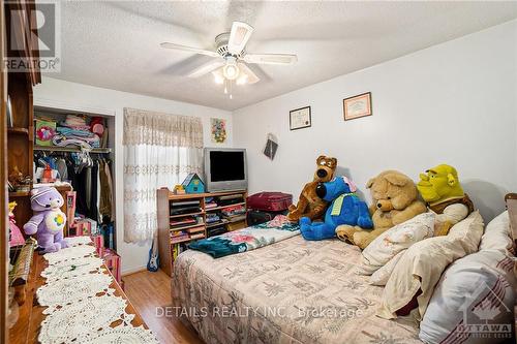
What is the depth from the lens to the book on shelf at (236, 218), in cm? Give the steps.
Opposite edges: (225, 219), (246, 216)
Actual span parallel to the image plane ≈ 32.0 cm
Apparent span = sqrt((246 - 225)^2 + (219 - 216)^2) = 21 px
Focal length ≈ 230 px
Distance from the camera = focal length * actual span / apparent span = 230 * 32.0 / 21 = 350.5 cm
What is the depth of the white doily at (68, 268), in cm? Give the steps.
Opposite edges: (41, 276), (103, 260)
Actual span parallel to the image plane ≈ 33.4 cm
Apparent span = sqrt((103 - 41)^2 + (276 - 260)^2) = 64 px
Distance from the camera = focal length * actual span / apparent span = 230 * 33.4 / 64 = 120.0 cm
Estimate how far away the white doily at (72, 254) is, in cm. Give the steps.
Opposite edges: (45, 259), (95, 247)
Actual span parallel to the image plane ≈ 31.8 cm
Apparent span = sqrt((95 - 45)^2 + (259 - 247)^2) = 51 px
Distance from the camera = focal length * actual span / apparent span = 230 * 31.8 / 51 = 143.4 cm
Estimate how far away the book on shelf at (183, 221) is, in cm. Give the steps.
Opposite edges: (169, 222), (201, 218)
Actual span parallel to the image plane ≈ 43.2 cm
Apparent span = sqrt((201 - 169)^2 + (222 - 218)^2) = 32 px
Distance from the camera = focal length * actual span / apparent span = 230 * 43.2 / 32 = 310.5 cm
